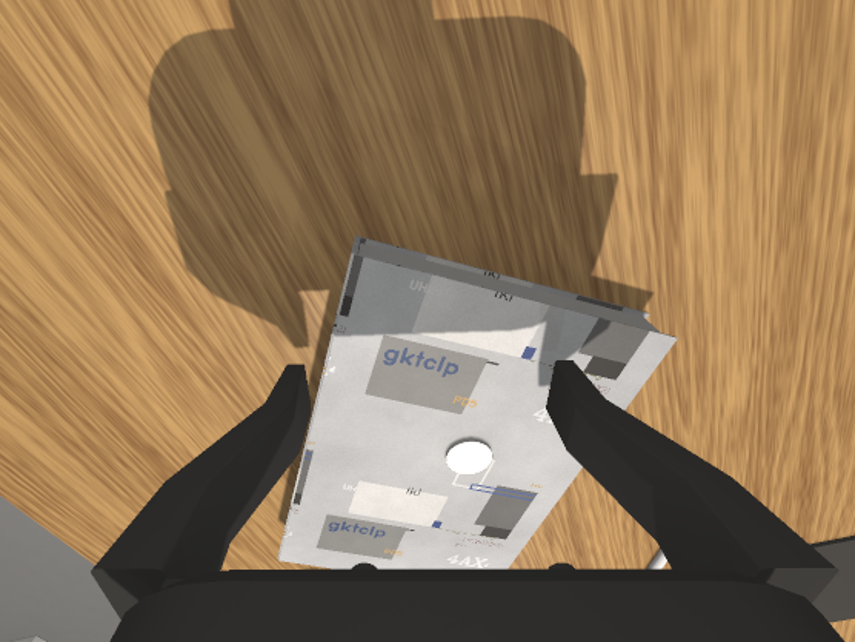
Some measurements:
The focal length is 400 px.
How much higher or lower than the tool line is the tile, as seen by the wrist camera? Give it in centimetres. down by 17.8 cm
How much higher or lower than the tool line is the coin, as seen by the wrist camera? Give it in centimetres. down by 4.3 cm
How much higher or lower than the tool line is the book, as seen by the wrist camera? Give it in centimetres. down by 0.9 cm
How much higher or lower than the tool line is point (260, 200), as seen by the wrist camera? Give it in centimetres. up by 6.3 cm
